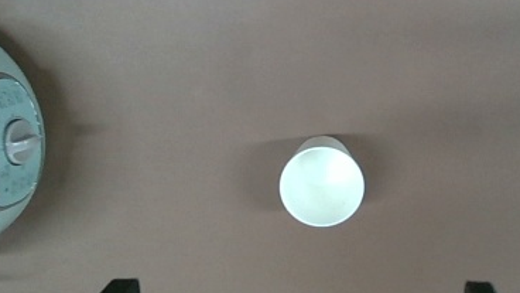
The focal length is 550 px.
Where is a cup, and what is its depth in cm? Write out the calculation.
Position in the image: (321, 183)
Opposite edges: (292, 214), (351, 155)
Span in pixels = √((351 - 292)² + (214 - 155)²) = 83 px
Physical span ≈ 7.8 cm
Distance = focal length · physical span / span in pixels = 550 · 7.8 / 83 = 51.7 cm
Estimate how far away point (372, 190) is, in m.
0.591
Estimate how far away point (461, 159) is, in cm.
58.8
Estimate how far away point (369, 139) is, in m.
0.580
